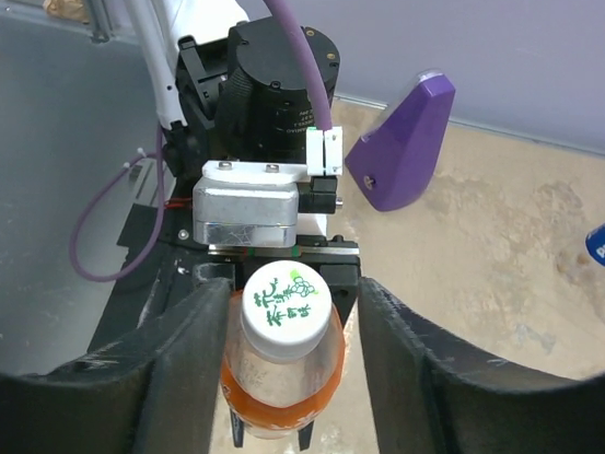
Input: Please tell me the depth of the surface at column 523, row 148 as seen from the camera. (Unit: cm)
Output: The depth is 73.9 centimeters.
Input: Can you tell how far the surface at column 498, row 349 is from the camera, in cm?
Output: Roughly 55.5 centimeters.
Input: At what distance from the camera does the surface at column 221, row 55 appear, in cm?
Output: 31.5 centimeters.
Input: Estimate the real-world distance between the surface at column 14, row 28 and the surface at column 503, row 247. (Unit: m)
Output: Straight line: 0.875 meters.
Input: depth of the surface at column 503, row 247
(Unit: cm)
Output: It's about 63.3 centimeters away.
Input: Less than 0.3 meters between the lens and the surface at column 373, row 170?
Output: no
